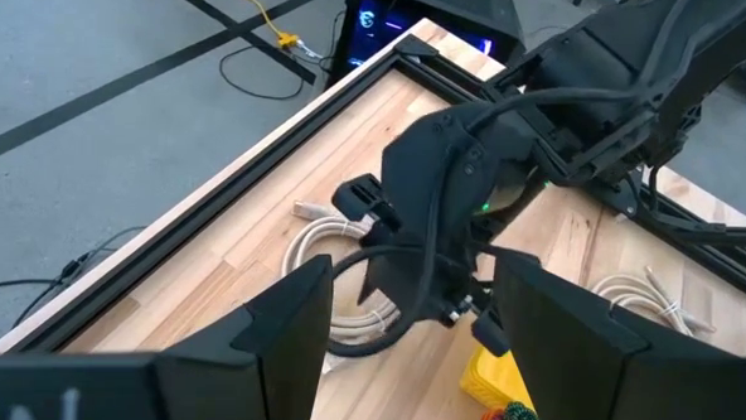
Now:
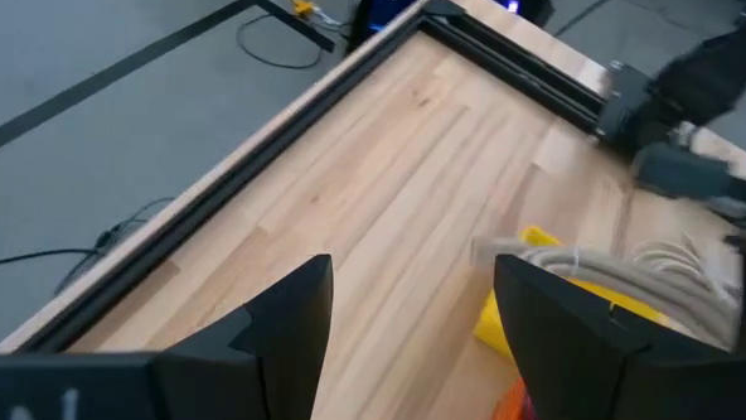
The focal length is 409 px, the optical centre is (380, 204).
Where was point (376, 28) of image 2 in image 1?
[356, 63]
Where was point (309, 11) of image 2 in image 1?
[292, 44]
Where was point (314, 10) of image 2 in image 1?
[297, 43]
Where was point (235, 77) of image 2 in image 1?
[215, 106]
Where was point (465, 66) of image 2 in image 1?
[437, 104]
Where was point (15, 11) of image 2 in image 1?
out of view
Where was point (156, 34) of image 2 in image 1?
[138, 62]
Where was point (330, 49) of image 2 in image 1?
[311, 81]
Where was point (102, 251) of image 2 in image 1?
[67, 281]
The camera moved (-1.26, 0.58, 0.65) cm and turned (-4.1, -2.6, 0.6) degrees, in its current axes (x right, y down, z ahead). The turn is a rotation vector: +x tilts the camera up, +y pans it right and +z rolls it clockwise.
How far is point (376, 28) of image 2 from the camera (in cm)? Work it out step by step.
Same point in image 1: (356, 63)
Lens distortion: small
Corrected for the turn = (356, 63) rotated by (4.1, 2.6, -0.6) degrees = (373, 30)
Disparity in x = 373 − 376 = -3 px, too small to triangulate
Depth by eye ≈ 134.8 cm
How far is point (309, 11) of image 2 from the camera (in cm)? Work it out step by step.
Same point in image 1: (292, 44)
Lens distortion: small
Corrected for the turn = (292, 44) rotated by (4.1, 2.6, -0.6) degrees = (307, 12)
Disparity in x = 307 − 309 = -2 px, too small to triangulate
Depth by eye ≈ 195.0 cm
